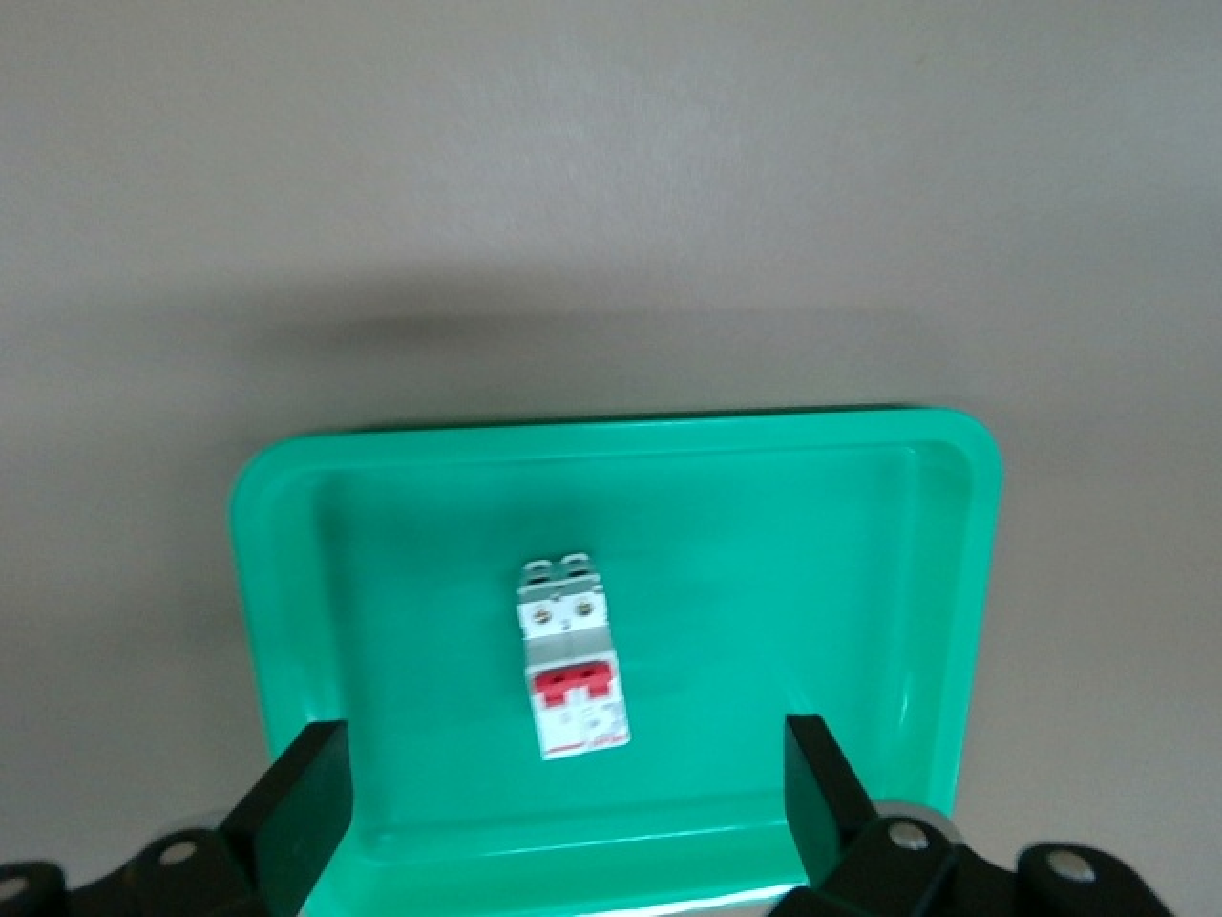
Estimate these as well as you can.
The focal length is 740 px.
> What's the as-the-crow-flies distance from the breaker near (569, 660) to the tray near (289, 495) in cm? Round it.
About 13 centimetres.
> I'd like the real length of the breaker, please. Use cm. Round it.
About 8 centimetres.
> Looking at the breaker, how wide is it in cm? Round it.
About 4 centimetres.
